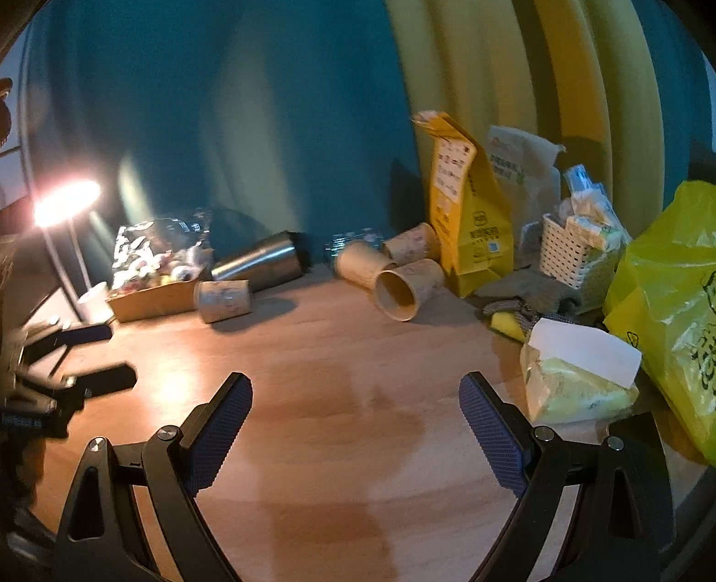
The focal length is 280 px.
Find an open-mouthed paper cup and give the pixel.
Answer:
[402, 291]

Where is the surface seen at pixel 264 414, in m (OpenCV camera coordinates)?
(-0.102, 0.134, 0.275)

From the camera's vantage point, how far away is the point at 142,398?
11.51 inches

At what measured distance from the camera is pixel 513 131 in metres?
0.337

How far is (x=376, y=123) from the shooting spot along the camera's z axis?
1.456 feet

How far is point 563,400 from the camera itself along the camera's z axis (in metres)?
0.187

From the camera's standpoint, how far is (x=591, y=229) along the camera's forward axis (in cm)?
23.3

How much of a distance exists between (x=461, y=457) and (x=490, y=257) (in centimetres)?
26.6

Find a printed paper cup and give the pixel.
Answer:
(222,299)

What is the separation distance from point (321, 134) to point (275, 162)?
0.318 feet

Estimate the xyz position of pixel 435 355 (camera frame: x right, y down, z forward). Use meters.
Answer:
(0.091, 0.076, 0.317)

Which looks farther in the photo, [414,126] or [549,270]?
[414,126]

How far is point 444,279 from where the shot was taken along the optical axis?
399 mm

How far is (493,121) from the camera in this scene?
411mm

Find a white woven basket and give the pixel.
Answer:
(565, 256)

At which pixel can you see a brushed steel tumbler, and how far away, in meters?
[263,263], 0.466 meters

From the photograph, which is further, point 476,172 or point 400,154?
point 400,154

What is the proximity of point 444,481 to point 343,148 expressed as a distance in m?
0.502

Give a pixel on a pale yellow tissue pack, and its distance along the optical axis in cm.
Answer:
(575, 375), 18.9 cm

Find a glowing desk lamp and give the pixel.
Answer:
(66, 206)

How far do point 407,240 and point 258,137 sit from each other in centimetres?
32.5

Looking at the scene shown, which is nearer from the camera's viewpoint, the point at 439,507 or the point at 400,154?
the point at 439,507

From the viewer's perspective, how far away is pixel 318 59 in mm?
362
